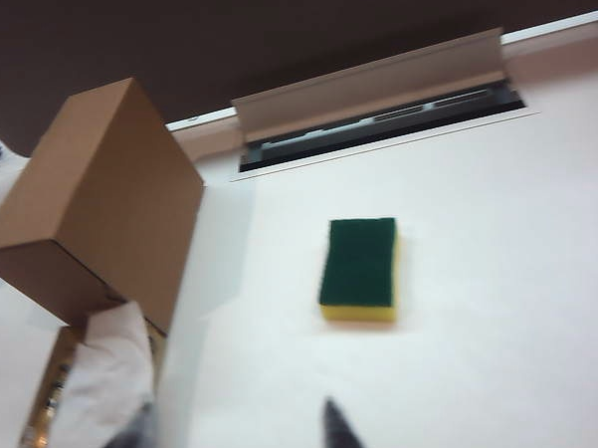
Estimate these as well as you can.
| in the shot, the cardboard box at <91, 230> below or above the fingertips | Above. |
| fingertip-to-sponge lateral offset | 6.9 centimetres right. |
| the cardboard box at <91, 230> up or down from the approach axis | Down. |
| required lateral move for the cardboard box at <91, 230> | Left. |
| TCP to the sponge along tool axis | 26.6 centimetres. |
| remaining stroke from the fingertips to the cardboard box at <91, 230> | 27.7 centimetres. |
